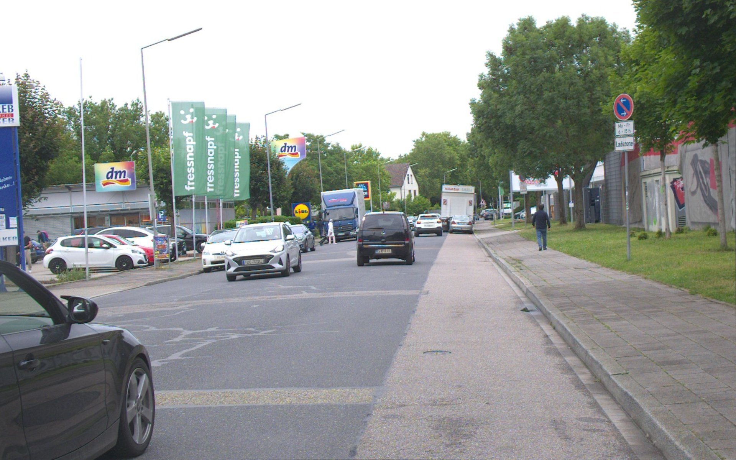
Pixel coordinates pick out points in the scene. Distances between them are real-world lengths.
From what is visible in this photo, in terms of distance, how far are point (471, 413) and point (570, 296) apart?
11.2 meters

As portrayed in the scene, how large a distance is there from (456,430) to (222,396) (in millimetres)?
2591

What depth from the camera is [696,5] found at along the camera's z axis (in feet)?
60.7

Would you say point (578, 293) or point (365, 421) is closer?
point (365, 421)

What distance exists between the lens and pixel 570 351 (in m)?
14.5

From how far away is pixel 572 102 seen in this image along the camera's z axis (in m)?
59.6

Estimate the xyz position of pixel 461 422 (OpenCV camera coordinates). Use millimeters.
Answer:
(690, 1409, 9461)

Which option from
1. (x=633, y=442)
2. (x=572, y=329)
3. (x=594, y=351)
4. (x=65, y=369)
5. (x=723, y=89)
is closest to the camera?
(x=65, y=369)

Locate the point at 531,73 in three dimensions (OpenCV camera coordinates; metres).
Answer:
(7.75, -7.06, 61.45)

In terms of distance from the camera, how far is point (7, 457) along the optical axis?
6.05 meters

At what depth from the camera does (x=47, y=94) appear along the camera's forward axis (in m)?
44.3

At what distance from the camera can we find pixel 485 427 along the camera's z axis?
366 inches

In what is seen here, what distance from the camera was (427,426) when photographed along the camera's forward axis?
30.6 ft

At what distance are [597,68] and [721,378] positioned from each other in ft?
167

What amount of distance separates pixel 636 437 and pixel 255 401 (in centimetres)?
315

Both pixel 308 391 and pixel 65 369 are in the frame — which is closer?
pixel 65 369

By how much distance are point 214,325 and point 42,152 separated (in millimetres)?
26272

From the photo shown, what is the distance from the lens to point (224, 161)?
5965cm

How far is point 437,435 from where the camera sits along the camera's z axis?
886 cm

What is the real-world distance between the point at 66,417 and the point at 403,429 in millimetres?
3021

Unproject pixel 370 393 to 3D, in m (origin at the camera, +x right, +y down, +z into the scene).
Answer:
(0.04, 1.40, 10.99)

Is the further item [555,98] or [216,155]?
[555,98]

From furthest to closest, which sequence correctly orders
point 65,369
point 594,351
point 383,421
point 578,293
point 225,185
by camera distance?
point 225,185
point 578,293
point 594,351
point 383,421
point 65,369
